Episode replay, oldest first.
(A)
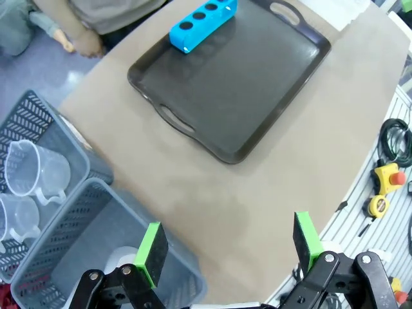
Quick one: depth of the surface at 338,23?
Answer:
Roughly 47.3 cm.
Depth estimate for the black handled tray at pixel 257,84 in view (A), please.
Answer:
Roughly 45.6 cm.
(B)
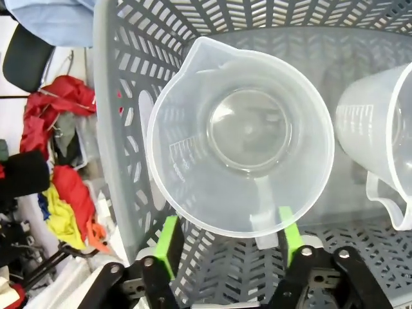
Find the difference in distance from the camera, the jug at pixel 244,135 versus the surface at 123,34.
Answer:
Roughly 7.8 cm.
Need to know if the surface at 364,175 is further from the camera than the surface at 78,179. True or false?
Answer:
False.
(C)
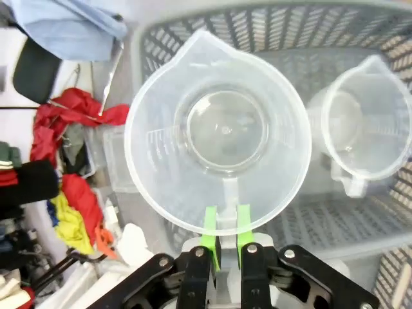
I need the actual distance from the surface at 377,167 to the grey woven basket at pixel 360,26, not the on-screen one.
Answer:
Roughly 14.3 cm.
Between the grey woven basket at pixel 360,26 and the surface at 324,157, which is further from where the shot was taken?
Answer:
The surface at 324,157.
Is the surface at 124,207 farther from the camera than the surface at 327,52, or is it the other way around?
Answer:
The surface at 124,207.
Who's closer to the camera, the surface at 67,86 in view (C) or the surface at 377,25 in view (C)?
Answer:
The surface at 377,25 in view (C).
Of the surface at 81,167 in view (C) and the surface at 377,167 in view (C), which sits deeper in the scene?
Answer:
The surface at 81,167 in view (C).
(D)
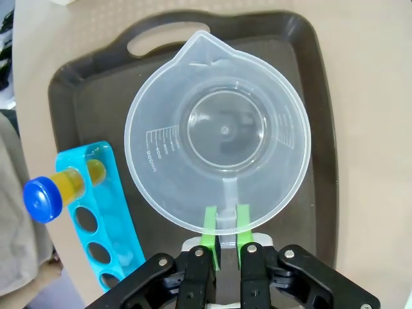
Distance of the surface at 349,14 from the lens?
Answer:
Roughly 20.2 cm.
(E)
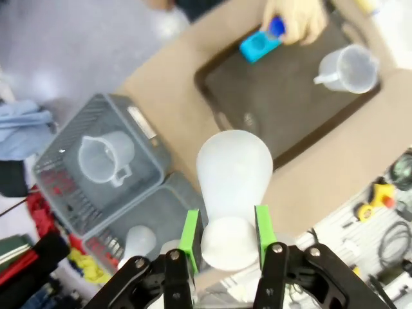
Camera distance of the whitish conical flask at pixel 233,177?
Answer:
Roughly 18.4 cm.
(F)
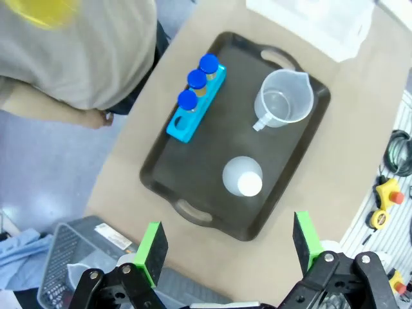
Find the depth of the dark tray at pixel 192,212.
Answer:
Roughly 51.1 cm.
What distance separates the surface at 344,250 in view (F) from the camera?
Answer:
Roughly 62.6 cm.
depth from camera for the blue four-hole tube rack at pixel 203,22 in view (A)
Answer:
Roughly 41.4 cm.
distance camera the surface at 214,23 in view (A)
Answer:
Roughly 44.8 cm.
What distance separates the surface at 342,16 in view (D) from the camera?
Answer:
Roughly 20.4 cm.
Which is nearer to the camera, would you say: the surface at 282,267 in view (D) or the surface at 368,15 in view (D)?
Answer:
The surface at 282,267 in view (D).
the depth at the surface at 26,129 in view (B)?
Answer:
Roughly 103.9 cm.
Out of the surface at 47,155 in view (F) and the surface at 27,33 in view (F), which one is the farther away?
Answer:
The surface at 47,155 in view (F).
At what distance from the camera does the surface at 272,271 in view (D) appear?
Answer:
Roughly 9.4 cm.
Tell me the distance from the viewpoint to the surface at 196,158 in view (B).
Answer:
Roughly 17.8 cm.
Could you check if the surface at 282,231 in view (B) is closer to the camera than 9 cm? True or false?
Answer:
False.
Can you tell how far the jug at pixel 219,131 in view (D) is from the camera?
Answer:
Roughly 20.9 cm.
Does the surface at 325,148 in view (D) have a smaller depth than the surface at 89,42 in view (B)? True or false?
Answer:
True.
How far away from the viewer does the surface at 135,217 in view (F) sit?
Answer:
Roughly 52.4 cm.
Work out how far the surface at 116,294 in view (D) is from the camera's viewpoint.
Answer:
Roughly 7.9 cm.
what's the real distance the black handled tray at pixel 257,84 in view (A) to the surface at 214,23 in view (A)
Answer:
Roughly 16.6 cm.
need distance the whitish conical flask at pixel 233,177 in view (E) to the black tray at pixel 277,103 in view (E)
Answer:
Roughly 37.6 cm.
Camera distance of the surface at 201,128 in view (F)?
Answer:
Roughly 50.4 cm.
